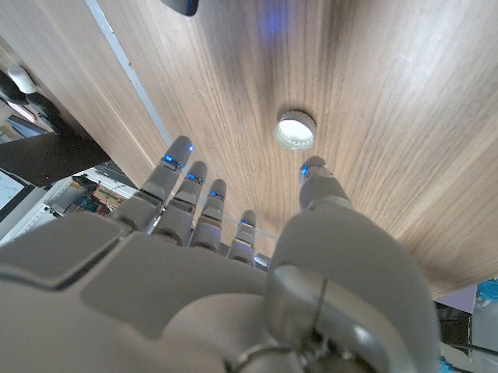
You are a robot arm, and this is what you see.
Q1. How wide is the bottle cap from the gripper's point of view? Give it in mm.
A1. 39

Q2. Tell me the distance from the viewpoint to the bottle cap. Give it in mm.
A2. 217

